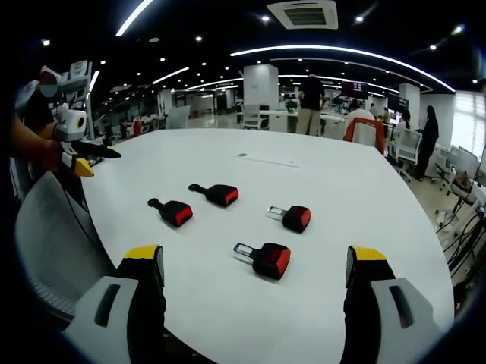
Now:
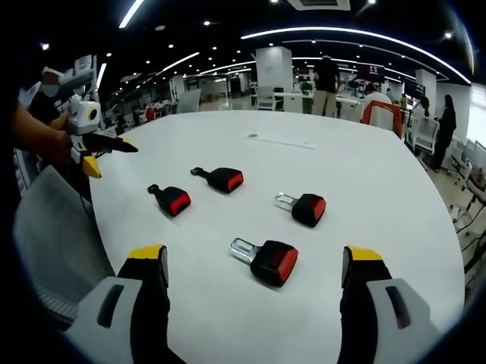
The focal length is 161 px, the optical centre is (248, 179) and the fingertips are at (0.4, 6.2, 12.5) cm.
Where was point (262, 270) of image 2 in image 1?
[263, 266]
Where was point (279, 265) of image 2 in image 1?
[277, 261]
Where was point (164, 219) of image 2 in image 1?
[168, 229]
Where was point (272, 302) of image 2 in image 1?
[273, 293]
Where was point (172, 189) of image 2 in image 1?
[174, 203]
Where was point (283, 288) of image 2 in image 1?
[281, 281]
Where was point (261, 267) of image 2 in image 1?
[262, 263]
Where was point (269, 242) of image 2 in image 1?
[266, 244]
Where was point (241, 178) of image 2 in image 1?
[236, 194]
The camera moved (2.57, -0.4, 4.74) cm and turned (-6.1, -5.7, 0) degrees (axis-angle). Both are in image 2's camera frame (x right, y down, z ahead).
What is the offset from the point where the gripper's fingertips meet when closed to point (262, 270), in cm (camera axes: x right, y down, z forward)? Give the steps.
Same point in image 1: (263, 266)
Lens distortion: noticeable, but triangulation still works here
Corrected for the turn = (263, 266) rotated by (6.1, 5.7, 0) degrees = (278, 246)
Parallax in y = 246 - 270 = -24 px
Pixels from centre = 246 - 179 = 67 px
Depth = (focal length * move down - pixels from centre * move ahead) / parallax = (161 * (-0.4) - 67 * 4.74) / (-24) = (-64.4 - 317.58) / (-24) = -381.98 / (-24) = 15.9 cm
Right of the camera ~ 1.6 cm
Down from the camera ~ 10.3 cm
Offset = (right, down, depth) - fingertips = (1.6, 10.3, 15.9) - (0.4, 6.2, 12.5) = (1.2, 4.1, 3.4) cm
Between the fingers? no
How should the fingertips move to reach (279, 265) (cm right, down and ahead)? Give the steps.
Same point in image 1: (277, 261)
Lens distortion: noticeable, but triangulation still works here
Corrected for the turn = (277, 261) rotated by (6.1, 5.7, 0) degrees = (292, 242)
Parallax in y = 242 - 265 = -23 px
Pixels from centre = 242 - 179 = 63 px
Depth = (focal length * move down - pixels from centre * move ahead) / parallax = (161 * (-0.4) - 63 * 4.74) / (-23) = (-64.4 - 298.62) / (-23) = -363.02 / (-23) = 15.8 cm
Right of the camera ~ 3.5 cm
Down from the camera ~ 9.6 cm
Offset = (right, down, depth) - fingertips = (3.5, 9.6, 15.8) - (0.4, 6.2, 12.5) = (3.1, 3.4, 3.3) cm
Between the fingers? no
